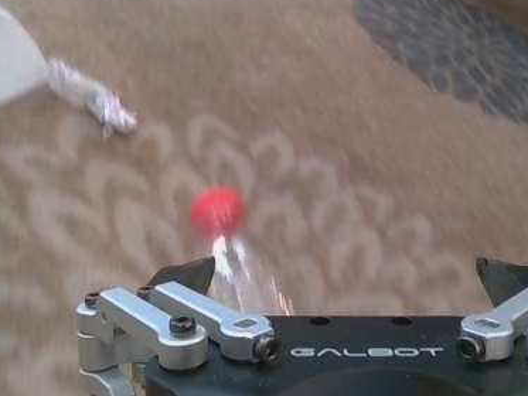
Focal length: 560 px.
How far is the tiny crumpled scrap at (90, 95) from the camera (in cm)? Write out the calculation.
Actual size ≈ 2.5 cm
Edges: (80, 108), (101, 82)
Size in the image = √((101 - 80)² + (108 - 82)²) = 33 px
Distance = focal length · actual size / size in the image = 560 · 2.5 / 33 = 42.4 cm
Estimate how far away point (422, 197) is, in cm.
48.1
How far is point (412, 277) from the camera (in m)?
0.402
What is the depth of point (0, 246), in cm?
30.5
